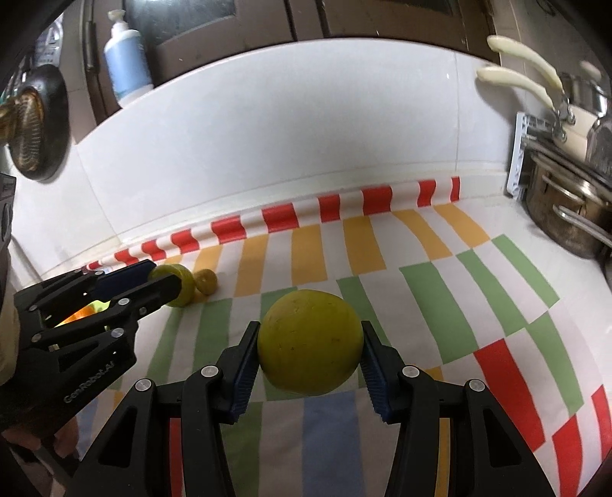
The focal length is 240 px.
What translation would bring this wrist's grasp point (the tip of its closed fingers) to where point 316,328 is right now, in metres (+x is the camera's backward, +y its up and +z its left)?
(0.041, 0.012, -0.001)

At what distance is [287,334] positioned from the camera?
0.089 meters

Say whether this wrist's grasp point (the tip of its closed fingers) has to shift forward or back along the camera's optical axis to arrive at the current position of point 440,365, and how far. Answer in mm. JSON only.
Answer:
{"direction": "forward", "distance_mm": 21}

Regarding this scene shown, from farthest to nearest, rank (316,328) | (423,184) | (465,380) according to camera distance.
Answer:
(423,184)
(465,380)
(316,328)

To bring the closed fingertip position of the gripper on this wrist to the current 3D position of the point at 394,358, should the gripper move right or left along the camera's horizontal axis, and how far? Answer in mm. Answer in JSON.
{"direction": "right", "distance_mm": 32}

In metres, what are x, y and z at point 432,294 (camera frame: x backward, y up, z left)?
(-0.202, -0.029, -0.118)

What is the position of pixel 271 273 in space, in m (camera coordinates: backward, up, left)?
(-0.263, -0.012, 0.043)

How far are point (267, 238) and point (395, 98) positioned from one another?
0.852 feet

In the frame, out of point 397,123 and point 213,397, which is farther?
point 397,123

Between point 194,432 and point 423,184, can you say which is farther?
point 423,184

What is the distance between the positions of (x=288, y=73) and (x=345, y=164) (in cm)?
14.4

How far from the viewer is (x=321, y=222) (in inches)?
12.64

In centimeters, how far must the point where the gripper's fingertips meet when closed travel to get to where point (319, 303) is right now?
3.8

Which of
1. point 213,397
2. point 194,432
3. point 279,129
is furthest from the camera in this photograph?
point 279,129

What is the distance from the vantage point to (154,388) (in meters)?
0.062

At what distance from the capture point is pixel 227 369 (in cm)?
7.8

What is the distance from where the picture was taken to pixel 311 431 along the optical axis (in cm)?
13.3

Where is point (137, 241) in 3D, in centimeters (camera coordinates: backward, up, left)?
(-31.2, 3.6, 28.3)

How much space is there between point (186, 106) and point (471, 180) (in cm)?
42.8

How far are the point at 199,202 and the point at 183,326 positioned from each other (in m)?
0.179

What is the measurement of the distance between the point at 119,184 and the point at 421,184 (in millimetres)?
454

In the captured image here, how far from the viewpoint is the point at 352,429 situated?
0.130 meters

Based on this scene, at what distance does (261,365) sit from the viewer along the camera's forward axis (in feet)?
0.314

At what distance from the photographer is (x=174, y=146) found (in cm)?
24.7

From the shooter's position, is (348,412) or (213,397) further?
(348,412)

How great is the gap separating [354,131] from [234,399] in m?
0.305

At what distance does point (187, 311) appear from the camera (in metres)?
0.237
